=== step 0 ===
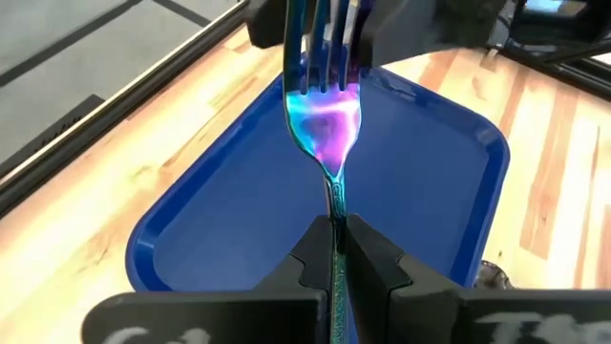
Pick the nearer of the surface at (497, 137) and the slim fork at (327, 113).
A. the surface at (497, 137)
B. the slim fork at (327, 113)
B
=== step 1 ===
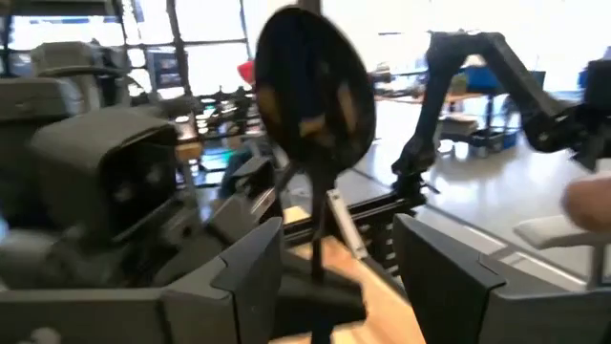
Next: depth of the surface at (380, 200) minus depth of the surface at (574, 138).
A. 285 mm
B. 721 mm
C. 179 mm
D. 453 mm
A
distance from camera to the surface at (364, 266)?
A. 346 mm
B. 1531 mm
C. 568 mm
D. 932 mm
C
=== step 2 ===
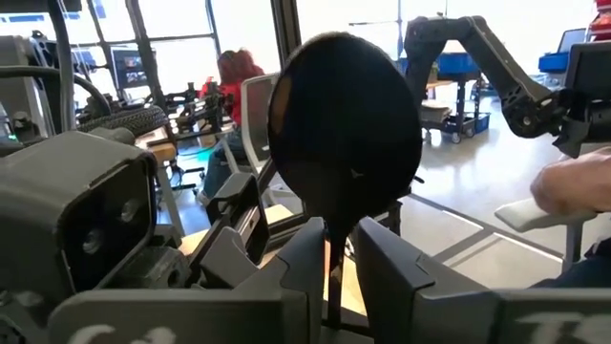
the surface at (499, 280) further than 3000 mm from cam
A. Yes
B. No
B
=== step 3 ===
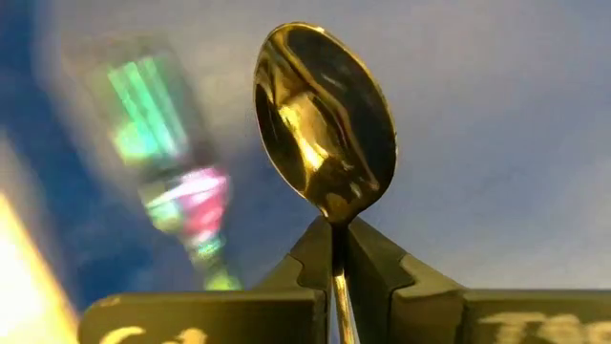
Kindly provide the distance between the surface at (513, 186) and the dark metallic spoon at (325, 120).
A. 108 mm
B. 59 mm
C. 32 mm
A
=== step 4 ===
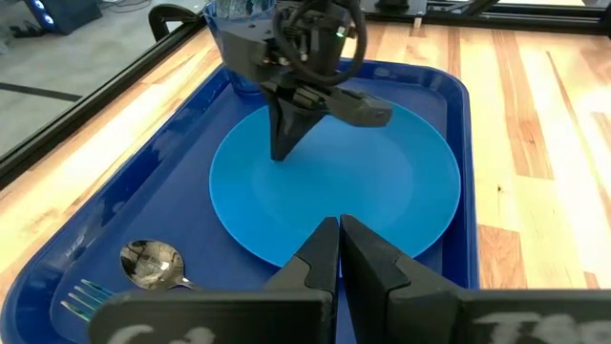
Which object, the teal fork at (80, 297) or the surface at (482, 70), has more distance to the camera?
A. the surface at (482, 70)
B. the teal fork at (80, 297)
A
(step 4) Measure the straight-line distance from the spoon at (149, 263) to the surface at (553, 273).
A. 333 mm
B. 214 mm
A
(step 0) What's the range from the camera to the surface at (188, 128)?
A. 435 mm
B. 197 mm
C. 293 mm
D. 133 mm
A
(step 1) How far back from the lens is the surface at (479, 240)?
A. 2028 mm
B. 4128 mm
A
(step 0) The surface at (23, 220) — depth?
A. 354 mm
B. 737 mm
A
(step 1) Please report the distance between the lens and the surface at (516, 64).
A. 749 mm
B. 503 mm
B
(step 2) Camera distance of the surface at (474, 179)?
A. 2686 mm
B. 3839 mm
A
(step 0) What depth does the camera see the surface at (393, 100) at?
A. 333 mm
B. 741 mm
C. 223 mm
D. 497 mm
D
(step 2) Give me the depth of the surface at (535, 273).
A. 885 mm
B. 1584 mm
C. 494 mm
B
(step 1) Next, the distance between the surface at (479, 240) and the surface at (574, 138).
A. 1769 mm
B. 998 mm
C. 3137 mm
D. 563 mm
A
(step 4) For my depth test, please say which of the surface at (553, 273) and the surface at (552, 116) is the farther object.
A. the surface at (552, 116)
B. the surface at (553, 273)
A
